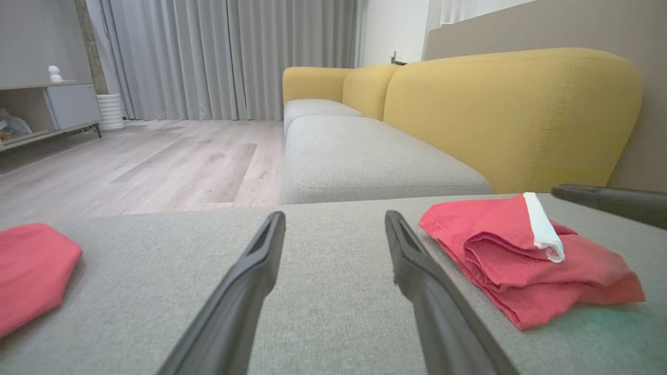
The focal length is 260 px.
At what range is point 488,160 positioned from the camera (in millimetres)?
769

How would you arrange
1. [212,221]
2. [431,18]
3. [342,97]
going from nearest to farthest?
[212,221]
[431,18]
[342,97]

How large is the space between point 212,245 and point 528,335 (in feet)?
1.053

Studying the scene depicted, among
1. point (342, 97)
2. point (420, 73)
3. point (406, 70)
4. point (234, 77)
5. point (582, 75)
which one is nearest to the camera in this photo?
point (582, 75)

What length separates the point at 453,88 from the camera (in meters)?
0.935

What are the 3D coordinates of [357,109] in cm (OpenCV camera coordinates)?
(19.8, -73.4, 208.2)

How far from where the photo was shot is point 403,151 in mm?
782

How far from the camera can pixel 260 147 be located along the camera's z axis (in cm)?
215.6

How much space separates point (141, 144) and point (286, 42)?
2.085m

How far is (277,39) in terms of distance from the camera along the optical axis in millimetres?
3114

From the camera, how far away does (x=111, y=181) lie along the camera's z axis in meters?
1.402

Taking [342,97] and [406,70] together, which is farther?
[342,97]

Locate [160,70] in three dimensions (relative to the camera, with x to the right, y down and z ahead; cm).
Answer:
(-209.8, -156.6, 301.6)

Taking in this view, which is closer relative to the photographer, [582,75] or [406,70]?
[582,75]

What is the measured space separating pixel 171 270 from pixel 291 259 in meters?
0.122

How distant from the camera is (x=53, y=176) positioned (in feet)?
4.678

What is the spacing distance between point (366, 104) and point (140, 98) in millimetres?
2968

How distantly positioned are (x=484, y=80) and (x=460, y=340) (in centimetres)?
94.3

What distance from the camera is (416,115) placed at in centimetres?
120.2

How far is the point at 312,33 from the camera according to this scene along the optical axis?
315.2 centimetres

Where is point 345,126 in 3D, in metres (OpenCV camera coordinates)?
(0.052, -0.322, 1.140)

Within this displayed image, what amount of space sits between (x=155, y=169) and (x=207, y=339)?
1905 millimetres
